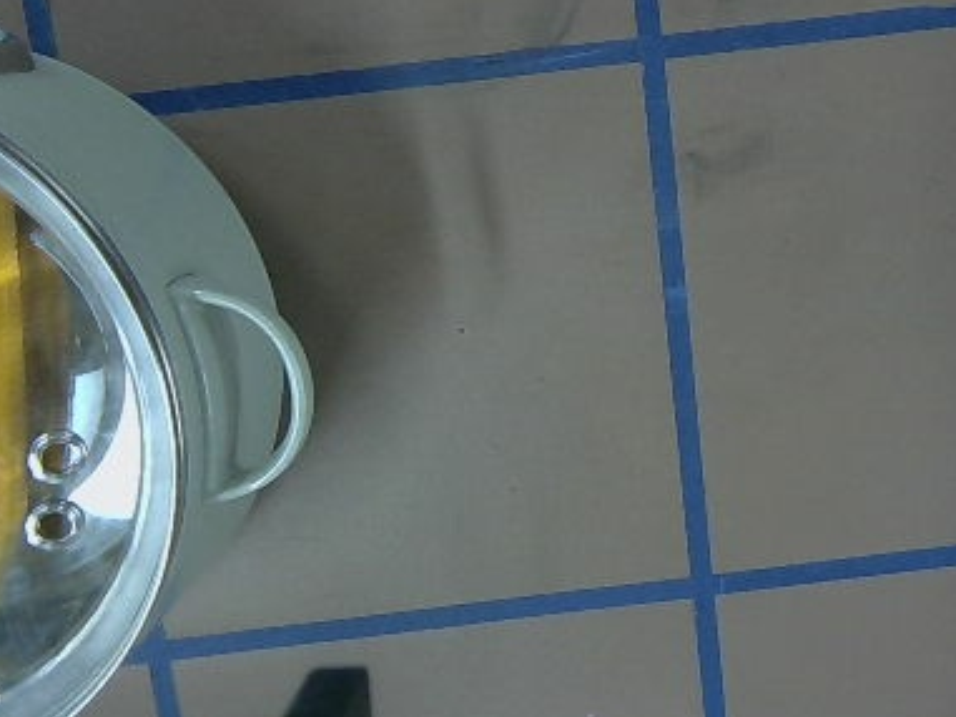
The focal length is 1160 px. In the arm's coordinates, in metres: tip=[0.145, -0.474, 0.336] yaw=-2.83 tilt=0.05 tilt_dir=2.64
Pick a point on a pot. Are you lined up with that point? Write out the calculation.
Pot: pixel (63, 367)
Going straight down, the gripper lands at: (636, 291)
Gap right in the picture ~ -0.216 m
Gap up in the picture ~ -0.015 m
Picture right, in the arm's axes = (cos(yaw), sin(yaw)) = (cos(-2.83), sin(-2.83)) = (-0.952, -0.307)
Picture up, in the arm's axes = (-sin(yaw), cos(yaw)) = (0.307, -0.952)
Move = gap right * picture right + gap up * picture up = -0.216 * (-0.952, -0.307) + (-0.015) * (0.307, -0.952) = (0.201, 0.081) m
Target = tip + move = (0.145, -0.474) + (0.201, 0.081) = (0.346, -0.393) m
Length of the move = sqrt(0.201**2 + 0.081**2) = 0.217 m
Lined up (within 0.02 m)? 0.217 >= 0.02, so no
